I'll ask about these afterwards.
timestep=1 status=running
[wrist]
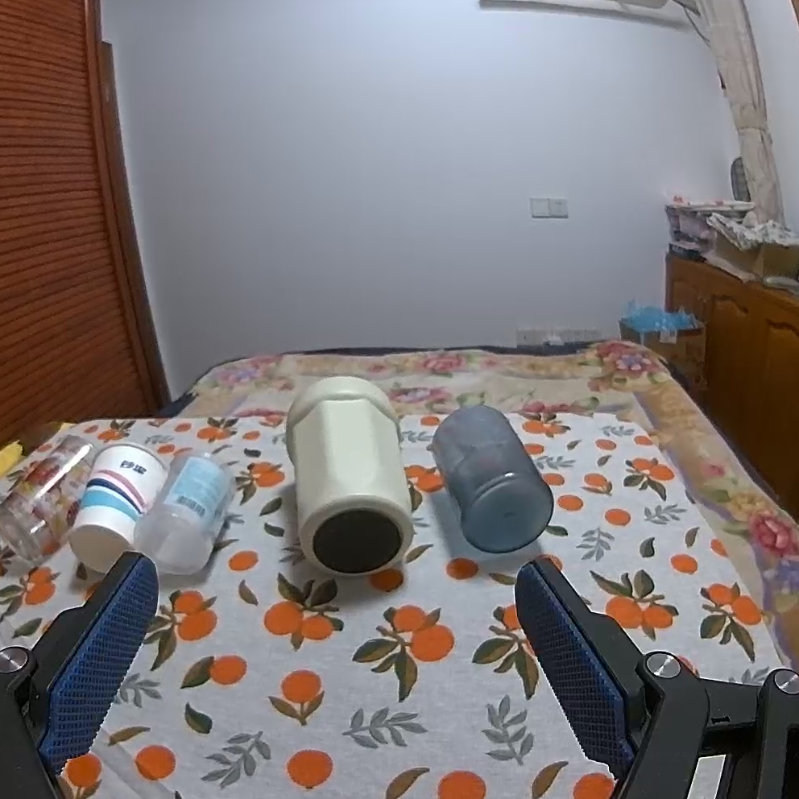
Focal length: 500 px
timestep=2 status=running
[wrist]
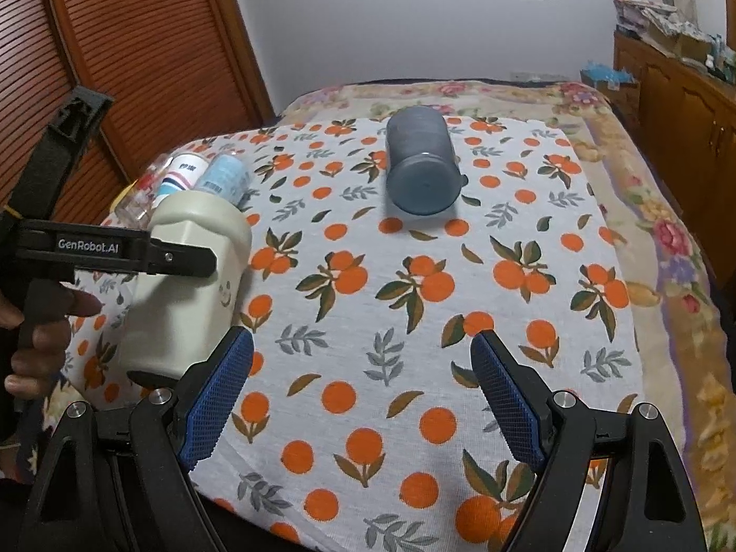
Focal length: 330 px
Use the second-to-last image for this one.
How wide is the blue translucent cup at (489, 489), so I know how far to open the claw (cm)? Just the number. 5.8
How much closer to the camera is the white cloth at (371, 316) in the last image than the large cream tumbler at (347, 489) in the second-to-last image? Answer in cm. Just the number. 6.1
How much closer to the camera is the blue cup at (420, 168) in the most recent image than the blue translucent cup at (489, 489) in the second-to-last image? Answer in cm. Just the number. 4.0
